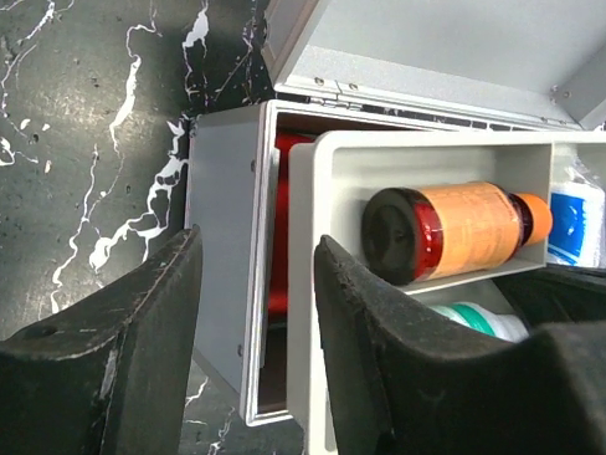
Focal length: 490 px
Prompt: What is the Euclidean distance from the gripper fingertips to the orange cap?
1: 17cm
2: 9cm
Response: 1

